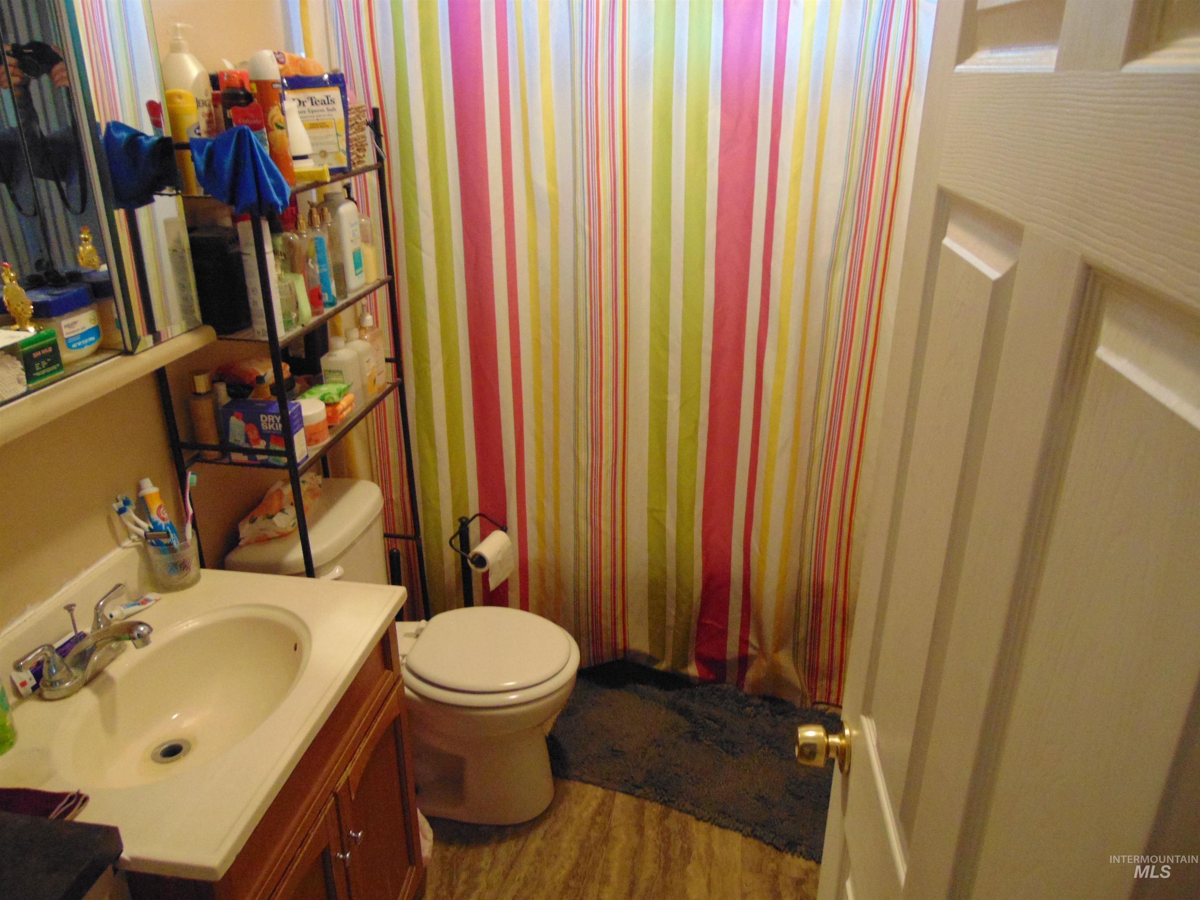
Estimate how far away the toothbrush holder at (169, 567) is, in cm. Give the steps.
Edge pixels: (183, 540), (183, 589)
Actual span ≈ 9.1 cm
Span in pixels = 589 - 540 = 49 px
Focal length ≈ 870 px
Distance from the camera = focal length × actual span / span in pixels = 870 × 9.1 / 49 = 161.6 cm
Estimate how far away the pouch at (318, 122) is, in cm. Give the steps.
Edge pixels: (327, 74), (332, 172)
Actual span ≈ 20.1 cm
Span in pixels = √((332 - 327)² + (172 - 74)²) = 98 px
Distance from the camera = focal length × actual span / span in pixels = 870 × 20.1 / 98 = 178.4 cm
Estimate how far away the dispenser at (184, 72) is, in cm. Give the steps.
Edge pixels: (173, 22), (201, 135)
Actual span ≈ 19.9 cm
Span in pixels = √((201 - 173)² + (135 - 22)²) = 116 px
Distance from the camera = focal length × actual span / span in pixels = 870 × 19.9 / 116 = 149.2 cm
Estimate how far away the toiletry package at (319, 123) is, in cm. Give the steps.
Edge pixels: (323, 74), (334, 174)
Actual span ≈ 20.3 cm
Span in pixels = √((334 - 323)² + (174 - 74)²) = 101 px
Distance from the camera = focal length × actual span / span in pixels = 870 × 20.3 / 101 = 174.9 cm
